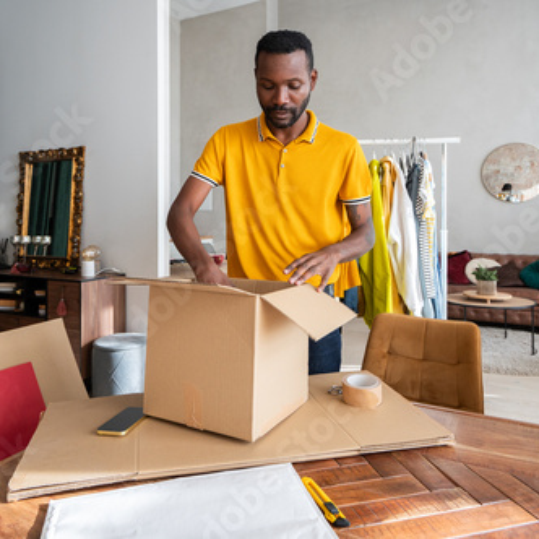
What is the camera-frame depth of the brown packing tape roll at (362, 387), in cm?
91.7
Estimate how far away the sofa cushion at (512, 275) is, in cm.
531.6
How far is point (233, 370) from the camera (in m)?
0.773
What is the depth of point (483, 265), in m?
5.445
